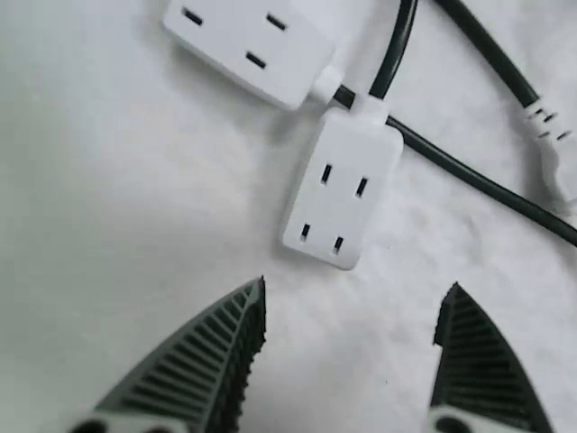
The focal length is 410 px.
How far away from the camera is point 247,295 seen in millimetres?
114

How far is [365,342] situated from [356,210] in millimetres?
69

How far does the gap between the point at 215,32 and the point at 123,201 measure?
0.076m

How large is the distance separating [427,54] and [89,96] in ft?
0.396

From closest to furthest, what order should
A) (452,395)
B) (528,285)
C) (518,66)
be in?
(452,395)
(518,66)
(528,285)

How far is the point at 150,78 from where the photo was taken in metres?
0.146

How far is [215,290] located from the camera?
17.4 centimetres

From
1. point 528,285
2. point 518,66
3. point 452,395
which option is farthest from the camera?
point 528,285

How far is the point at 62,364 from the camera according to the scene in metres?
0.193

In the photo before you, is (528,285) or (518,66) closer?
(518,66)

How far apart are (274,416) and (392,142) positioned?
0.140 meters

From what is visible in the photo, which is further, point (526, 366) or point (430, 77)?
point (526, 366)

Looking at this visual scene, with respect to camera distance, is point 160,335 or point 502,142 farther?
point 160,335

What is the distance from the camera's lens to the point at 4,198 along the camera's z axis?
0.542 feet

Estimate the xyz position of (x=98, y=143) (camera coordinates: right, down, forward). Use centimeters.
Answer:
(-7.2, -2.9, 15.5)

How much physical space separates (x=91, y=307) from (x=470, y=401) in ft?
0.521

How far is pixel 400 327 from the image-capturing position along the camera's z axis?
0.572ft

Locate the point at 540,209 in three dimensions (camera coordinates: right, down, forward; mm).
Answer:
(93, -3, 151)

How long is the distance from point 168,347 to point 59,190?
10.3cm

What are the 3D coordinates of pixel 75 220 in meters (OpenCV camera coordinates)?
(-0.087, 0.001, 0.167)

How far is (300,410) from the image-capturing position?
19.3 centimetres

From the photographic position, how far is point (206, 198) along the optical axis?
160mm

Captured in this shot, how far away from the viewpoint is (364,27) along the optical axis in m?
0.137
